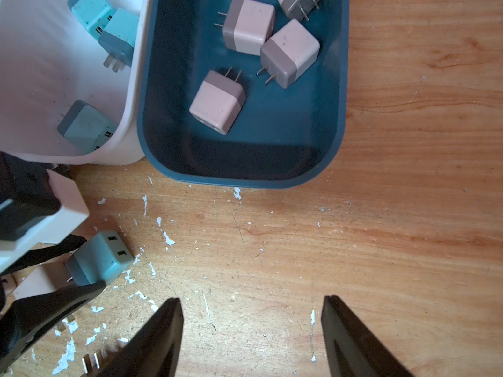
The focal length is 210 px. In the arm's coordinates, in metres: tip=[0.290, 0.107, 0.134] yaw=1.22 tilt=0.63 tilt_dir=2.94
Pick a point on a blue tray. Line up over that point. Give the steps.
Blue tray: at (280, 144)
Where the gripper would land: (266, 260)
Offset right in the image ≈ 0.016 m
Offset up in the image ≈ 0.111 m
Image right, in the arm's axes = (cos(yaw), sin(yaw)) = (cos(1.22), sin(1.22)) = (0.344, 0.939)
Image up, in the arm's axes = (-sin(yaw), cos(yaw)) = (-0.939, 0.344)
Move = offset right * image right + offset up * image up = 0.016 * (0.344, 0.939) + 0.111 * (-0.939, 0.344) = (-0.099, 0.053) m
Goal = tip + move = (0.290, 0.107) + (-0.099, 0.053) = (0.191, 0.160) m
Length of the move = sqrt((-0.099)^2 + 0.053^2) = 0.112 m
Lined up to begin with (within 0.02 m)? 0.112 >= 0.02, so no
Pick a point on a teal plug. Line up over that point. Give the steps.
Teal plug: at (93, 12)
Where the gripper would land: (266, 260)
Offset right in the image ≈ -0.189 m
Offset up in the image ≈ 0.249 m
Image right, in the arm's axes = (cos(yaw), sin(yaw)) = (cos(1.22), sin(1.22)) = (0.344, 0.939)
Image up, in the arm's axes = (-sin(yaw), cos(yaw)) = (-0.939, 0.344)
Move = offset right * image right + offset up * image up = -0.189 * (0.344, 0.939) + 0.249 * (-0.939, 0.344) = (-0.299, -0.092) m
Goal = tip + move = (0.290, 0.107) + (-0.299, -0.092) = (-0.009, 0.015) m
Length of the move = sqrt((-0.299)^2 + (-0.092)^2) = 0.313 m
Lined up to begin with (within 0.02 m)? 0.313 >= 0.02, so no
